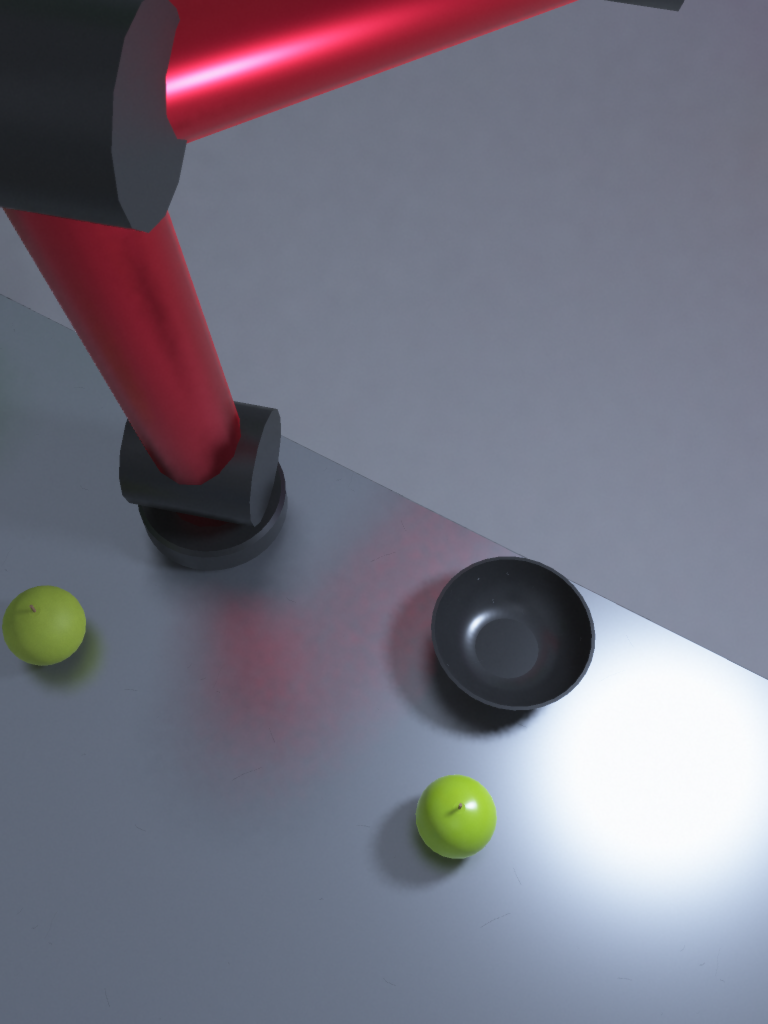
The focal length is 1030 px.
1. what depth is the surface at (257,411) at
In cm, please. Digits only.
85.6
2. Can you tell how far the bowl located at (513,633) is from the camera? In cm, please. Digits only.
90.8
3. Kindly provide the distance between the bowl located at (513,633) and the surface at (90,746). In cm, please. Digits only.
37.2
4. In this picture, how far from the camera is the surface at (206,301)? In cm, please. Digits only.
200.3
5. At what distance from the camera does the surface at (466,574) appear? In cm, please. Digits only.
89.3
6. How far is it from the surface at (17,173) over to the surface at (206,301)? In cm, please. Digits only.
159.4
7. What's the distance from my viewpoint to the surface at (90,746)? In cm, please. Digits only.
85.5
